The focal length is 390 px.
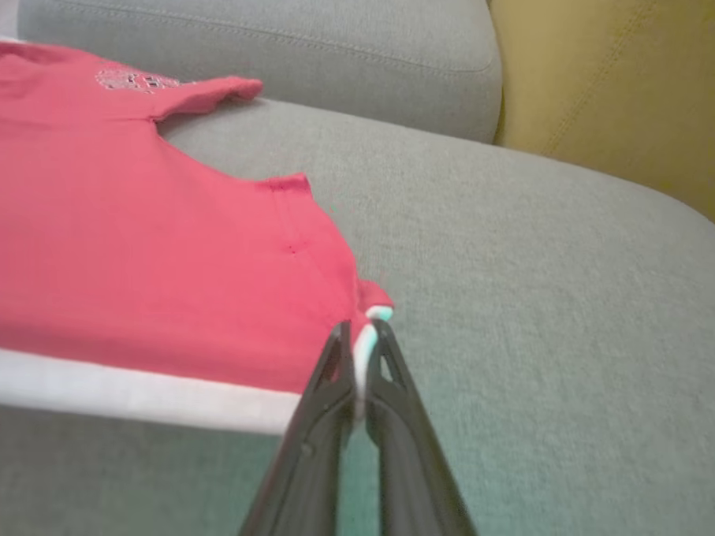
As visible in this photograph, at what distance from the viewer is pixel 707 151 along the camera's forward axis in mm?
403

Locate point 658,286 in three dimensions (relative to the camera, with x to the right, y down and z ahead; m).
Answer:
(0.184, 0.011, 0.234)

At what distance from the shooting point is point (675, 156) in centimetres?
41.1

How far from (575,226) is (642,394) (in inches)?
4.46

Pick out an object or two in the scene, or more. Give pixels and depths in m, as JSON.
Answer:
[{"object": "garment", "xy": [87, 247], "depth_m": 0.149}]

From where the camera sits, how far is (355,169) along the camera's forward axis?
241 mm

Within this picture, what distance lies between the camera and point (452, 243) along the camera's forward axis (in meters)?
0.216

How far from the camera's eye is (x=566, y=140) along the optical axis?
428 mm

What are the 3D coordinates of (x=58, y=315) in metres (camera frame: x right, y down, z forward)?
(-0.098, 0.016, 0.125)

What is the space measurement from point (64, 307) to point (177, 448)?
0.061 meters

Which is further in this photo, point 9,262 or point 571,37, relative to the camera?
point 571,37

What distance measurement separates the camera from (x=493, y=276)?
0.679ft

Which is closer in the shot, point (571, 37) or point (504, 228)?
point (504, 228)

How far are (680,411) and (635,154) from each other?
1.090ft

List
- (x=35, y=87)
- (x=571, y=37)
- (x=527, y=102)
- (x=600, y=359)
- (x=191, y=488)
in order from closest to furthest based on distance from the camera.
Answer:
(x=191, y=488) < (x=600, y=359) < (x=35, y=87) < (x=571, y=37) < (x=527, y=102)

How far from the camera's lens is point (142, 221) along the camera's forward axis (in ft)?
0.538

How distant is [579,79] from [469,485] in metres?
0.409

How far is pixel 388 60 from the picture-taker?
437mm
